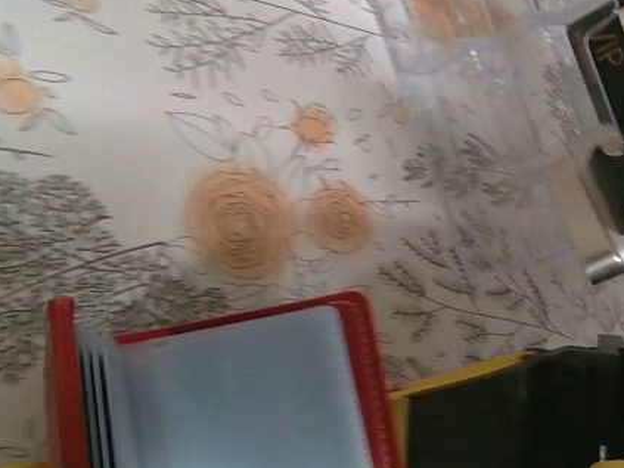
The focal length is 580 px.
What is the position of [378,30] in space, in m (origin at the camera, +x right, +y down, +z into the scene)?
(0.030, -0.092, 0.267)

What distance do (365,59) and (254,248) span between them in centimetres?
10.8

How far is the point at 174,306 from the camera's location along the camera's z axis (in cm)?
17.9

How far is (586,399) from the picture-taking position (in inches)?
5.56

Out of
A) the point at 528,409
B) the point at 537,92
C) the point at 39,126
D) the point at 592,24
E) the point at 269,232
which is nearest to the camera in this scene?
the point at 528,409

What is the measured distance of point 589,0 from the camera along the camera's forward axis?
254 millimetres

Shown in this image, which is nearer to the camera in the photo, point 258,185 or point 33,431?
point 33,431

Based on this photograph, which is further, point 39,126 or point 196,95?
point 196,95

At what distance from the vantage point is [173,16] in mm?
211

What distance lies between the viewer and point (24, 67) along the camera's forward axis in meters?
0.18

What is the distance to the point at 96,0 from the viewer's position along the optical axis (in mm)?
197

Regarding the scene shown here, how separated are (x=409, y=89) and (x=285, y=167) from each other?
8.4 centimetres

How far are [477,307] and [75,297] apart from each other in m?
0.16

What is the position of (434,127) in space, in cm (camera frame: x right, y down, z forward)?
(5.7, -4.9, 26.8)

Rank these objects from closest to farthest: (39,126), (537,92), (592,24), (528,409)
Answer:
(528,409), (39,126), (592,24), (537,92)

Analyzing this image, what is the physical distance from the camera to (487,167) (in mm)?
281

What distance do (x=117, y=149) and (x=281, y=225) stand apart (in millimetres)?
60

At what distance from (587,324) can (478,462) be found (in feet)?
0.56

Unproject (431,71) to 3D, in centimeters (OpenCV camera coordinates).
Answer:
(5.7, -7.7, 27.8)

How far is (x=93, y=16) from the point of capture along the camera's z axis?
19.4 centimetres

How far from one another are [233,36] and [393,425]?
0.500ft

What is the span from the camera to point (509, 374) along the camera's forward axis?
14.7 cm

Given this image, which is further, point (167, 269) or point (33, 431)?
point (167, 269)
